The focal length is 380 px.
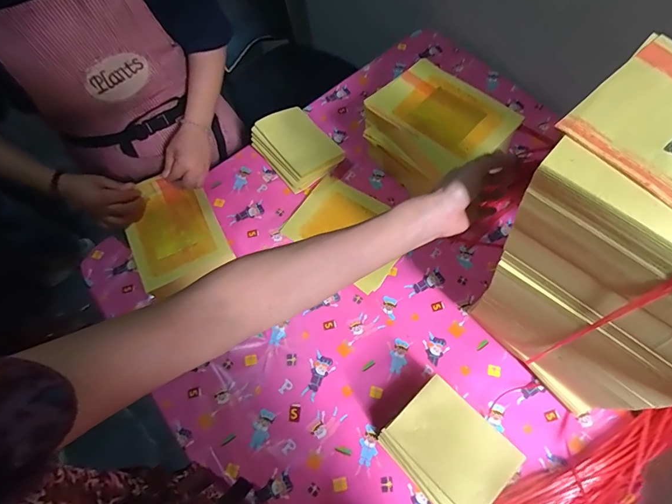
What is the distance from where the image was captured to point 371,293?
71.9cm

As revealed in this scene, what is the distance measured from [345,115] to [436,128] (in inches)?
11.09

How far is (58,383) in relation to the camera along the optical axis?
0.231 metres

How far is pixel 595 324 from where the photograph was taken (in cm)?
38.2

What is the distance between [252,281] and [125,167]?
0.611 m

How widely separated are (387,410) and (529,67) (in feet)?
3.253

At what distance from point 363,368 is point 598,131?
1.680 ft

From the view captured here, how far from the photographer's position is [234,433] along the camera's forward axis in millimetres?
644

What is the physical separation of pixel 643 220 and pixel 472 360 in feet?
1.480

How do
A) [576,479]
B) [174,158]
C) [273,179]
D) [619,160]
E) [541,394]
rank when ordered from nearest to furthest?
[619,160] < [576,479] < [541,394] < [174,158] < [273,179]

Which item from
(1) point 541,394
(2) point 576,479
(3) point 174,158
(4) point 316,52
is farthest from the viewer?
(4) point 316,52

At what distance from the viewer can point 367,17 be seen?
1565 millimetres

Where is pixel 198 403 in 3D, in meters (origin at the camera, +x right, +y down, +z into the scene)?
(-0.233, 0.258, 0.670)

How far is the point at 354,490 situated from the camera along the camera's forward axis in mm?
593

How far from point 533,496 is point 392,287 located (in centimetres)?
38.5

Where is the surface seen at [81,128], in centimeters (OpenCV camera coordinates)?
(-47.9, -23.4, 75.8)

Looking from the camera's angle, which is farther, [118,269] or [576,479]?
[118,269]

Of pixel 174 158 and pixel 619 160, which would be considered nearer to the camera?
pixel 619 160

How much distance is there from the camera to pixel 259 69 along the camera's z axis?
142.5 cm

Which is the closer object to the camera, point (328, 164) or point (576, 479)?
point (576, 479)

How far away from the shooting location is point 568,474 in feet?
1.813

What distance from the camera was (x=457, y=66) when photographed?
89.6cm

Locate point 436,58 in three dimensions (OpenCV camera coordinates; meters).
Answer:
(0.242, -0.465, 0.913)
